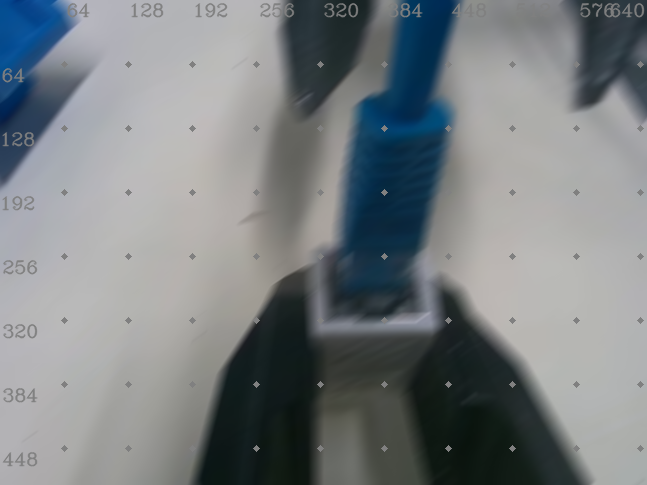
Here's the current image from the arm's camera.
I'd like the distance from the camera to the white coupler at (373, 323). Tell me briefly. 0.067 m or so.
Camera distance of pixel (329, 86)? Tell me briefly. Around 0.092 m.
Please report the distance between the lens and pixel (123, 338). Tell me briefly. About 0.114 m from the camera.
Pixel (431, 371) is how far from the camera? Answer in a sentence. I'd say 0.069 m.
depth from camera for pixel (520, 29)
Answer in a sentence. Pixel (520, 29) sits about 0.212 m away.
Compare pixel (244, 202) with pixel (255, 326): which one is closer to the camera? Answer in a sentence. Pixel (255, 326) is closest.
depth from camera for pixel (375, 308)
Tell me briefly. Depth: 0.068 m.
